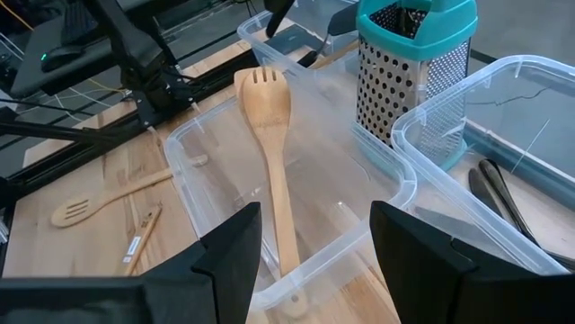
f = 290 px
> Is the wooden slotted fork-spatula located at 269,135 less than 10 cm away from the gripper tips or not? Yes or no?
No.
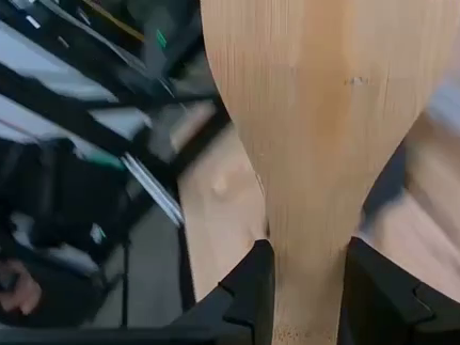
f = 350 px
> Is the wooden spatula located at 326,118 less than 1.9 cm away from the gripper tips or not? Yes or no?
No.
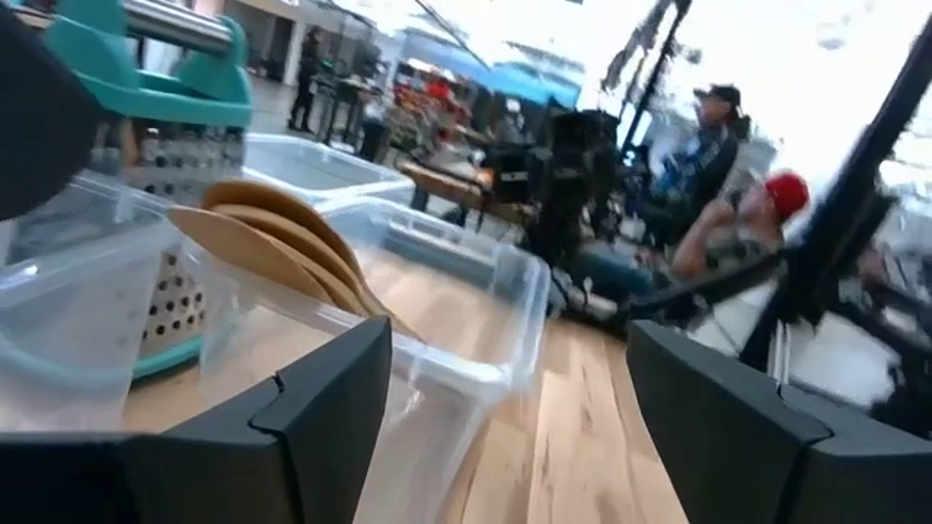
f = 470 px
> Is the wooden heads located at 259,249 less than 9 cm away from the gripper tips or not? Yes or no?
No.
